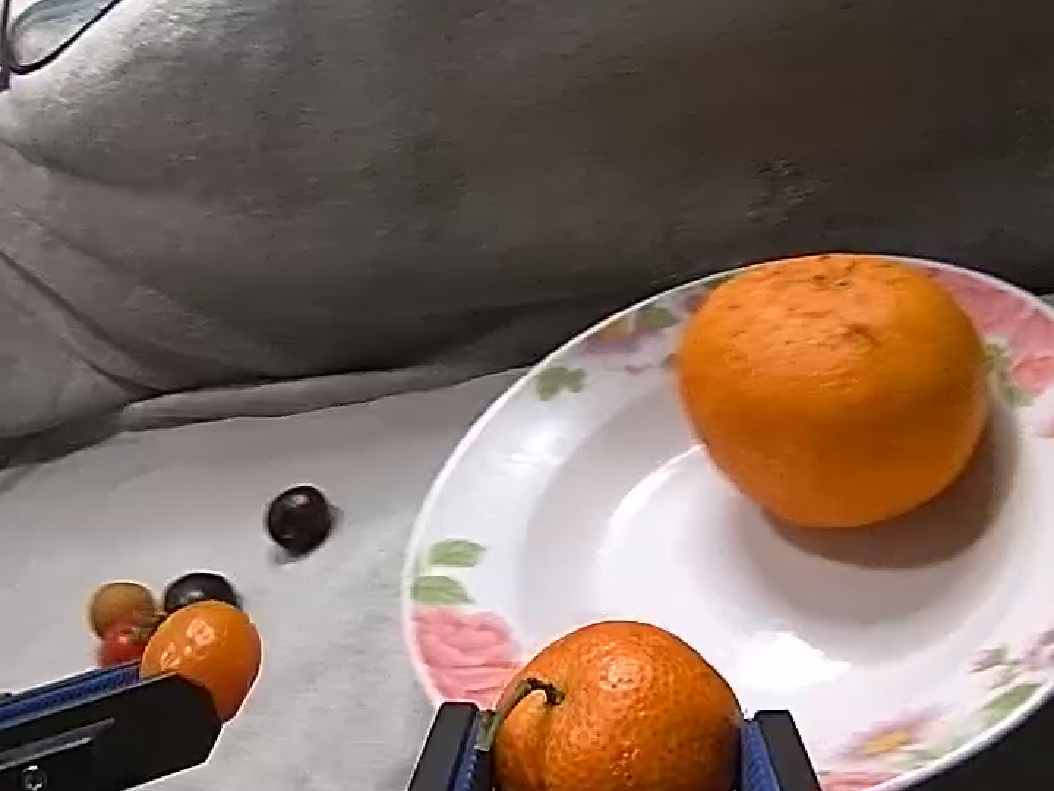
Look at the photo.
the orange at <829, 375> grasp width (metres) = 0.07
